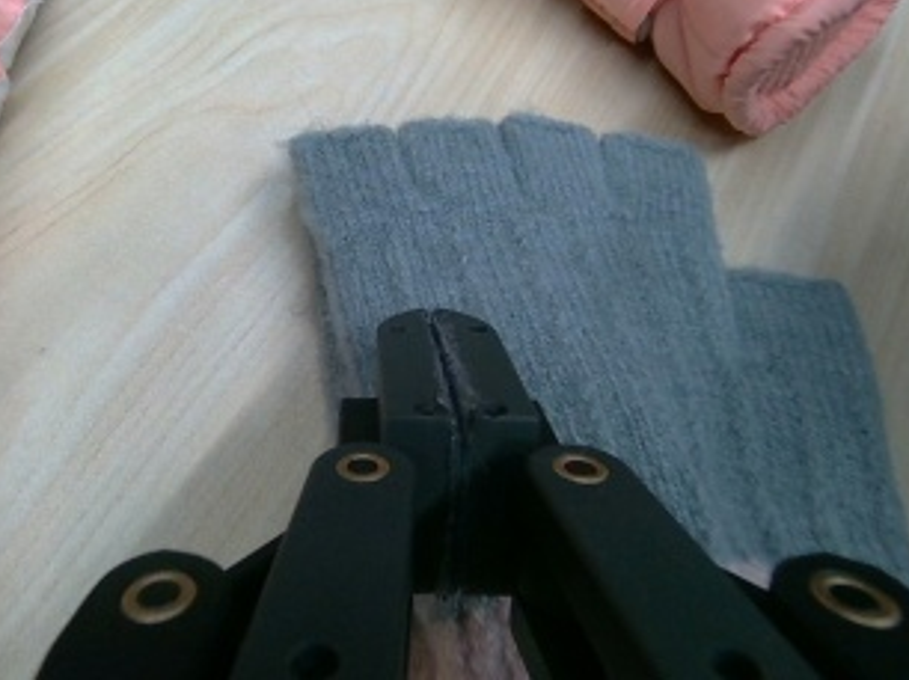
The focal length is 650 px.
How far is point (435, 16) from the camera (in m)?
0.180
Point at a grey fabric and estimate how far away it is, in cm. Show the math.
Location: (524, 224)
Endpoints: (300, 177), (881, 434)
Size in the image = sqrt((881 - 300)^2 + (434 - 177)^2) = 635 px
Actual size ≈ 13.1 cm
Distance from the camera = focal length * actual size / size in the image = 650 * 13.1 / 635 = 13.4 cm
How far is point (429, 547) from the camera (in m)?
0.077
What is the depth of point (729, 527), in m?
0.111
